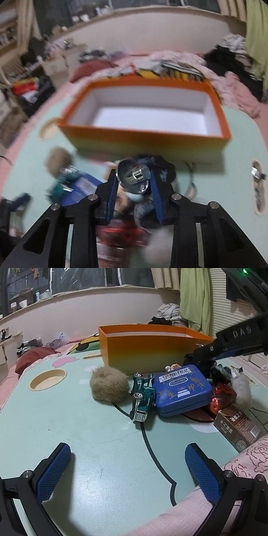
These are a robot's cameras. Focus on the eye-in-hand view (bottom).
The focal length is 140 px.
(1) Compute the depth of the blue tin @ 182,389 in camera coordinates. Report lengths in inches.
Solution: ~5.5 inches
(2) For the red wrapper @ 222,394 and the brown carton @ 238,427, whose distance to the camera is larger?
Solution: the red wrapper
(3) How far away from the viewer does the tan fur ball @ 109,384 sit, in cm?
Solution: ~15.0 centimeters
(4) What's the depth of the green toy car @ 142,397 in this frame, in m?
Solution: ~0.131 meters
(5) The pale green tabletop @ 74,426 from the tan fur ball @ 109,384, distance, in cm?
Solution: ~5.9 centimeters
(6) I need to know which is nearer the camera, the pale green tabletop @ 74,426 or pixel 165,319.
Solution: the pale green tabletop @ 74,426
